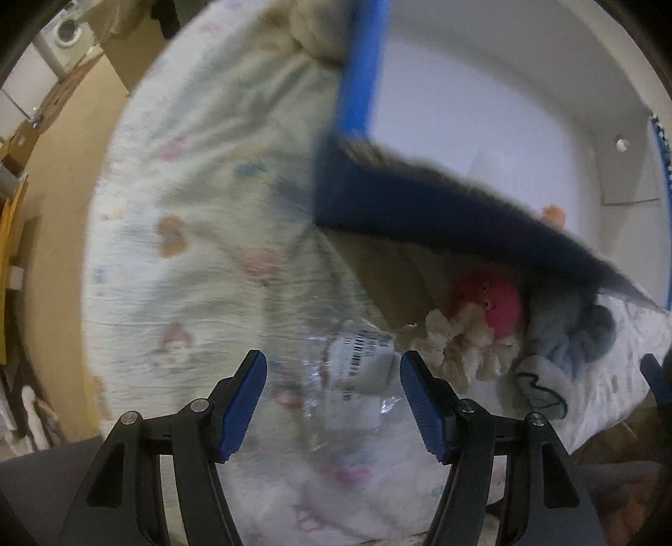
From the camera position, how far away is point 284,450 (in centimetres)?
12.2

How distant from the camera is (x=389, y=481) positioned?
124mm

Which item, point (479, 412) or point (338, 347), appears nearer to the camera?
point (479, 412)

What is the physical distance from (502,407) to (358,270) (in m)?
0.146

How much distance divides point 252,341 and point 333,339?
43mm

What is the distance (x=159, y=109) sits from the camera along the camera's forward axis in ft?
0.455

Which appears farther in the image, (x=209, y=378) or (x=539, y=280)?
(x=539, y=280)

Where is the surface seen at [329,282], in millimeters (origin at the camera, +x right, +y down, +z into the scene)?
(-2, -2, 138)

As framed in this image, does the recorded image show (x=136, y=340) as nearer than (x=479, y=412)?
No

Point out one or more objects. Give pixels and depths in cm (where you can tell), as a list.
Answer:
- barcode label [360,370]: 12.6 cm
- light blue plush [563,336]
- cream ropey toy [457,342]: 12.6 cm
- pink plush toy [496,300]: 12.1 cm

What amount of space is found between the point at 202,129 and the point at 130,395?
181 mm

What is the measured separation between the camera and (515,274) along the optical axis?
0.512 ft

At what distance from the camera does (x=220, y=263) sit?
0.440 ft

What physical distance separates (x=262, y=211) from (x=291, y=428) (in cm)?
12.2

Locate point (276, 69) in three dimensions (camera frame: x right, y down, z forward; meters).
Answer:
(-0.048, -0.180, 0.156)

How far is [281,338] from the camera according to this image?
133mm

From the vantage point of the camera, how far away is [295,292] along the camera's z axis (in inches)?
5.30

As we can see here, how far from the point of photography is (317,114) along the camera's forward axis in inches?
5.92
